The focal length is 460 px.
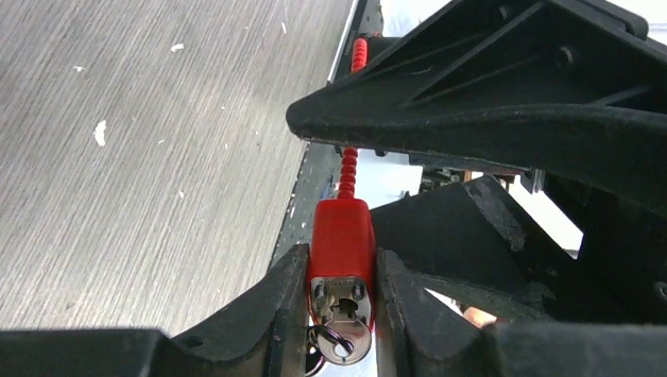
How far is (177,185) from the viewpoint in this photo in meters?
0.248

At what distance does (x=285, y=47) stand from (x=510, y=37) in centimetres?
24.8

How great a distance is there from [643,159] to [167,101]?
0.208m

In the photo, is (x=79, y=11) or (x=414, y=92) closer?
(x=414, y=92)

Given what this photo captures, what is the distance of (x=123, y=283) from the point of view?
0.218 meters

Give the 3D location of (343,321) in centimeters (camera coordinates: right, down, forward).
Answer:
(0.3, 3.6, 12.6)

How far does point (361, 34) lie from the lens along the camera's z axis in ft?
1.594

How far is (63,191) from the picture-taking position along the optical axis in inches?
7.18

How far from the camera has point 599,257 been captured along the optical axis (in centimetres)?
14.4

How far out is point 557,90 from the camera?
0.390ft

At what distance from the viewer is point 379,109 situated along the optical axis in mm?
132

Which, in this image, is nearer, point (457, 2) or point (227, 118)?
point (457, 2)

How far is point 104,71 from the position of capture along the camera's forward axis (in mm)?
195

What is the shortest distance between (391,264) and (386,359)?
1.08 inches

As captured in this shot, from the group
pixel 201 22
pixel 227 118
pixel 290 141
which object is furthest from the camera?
pixel 290 141

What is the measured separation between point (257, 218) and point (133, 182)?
0.128 meters

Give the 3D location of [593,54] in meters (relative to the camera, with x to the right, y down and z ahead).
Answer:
(0.064, -0.033, 0.111)

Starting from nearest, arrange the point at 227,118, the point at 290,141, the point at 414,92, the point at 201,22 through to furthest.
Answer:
the point at 414,92 < the point at 201,22 < the point at 227,118 < the point at 290,141

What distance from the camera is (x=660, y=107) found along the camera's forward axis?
9.7 centimetres

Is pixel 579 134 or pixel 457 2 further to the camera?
pixel 457 2

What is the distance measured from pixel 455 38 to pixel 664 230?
0.262 feet

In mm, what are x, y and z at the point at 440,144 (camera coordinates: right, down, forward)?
(28, -11, 120)

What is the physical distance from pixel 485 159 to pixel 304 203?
0.307m
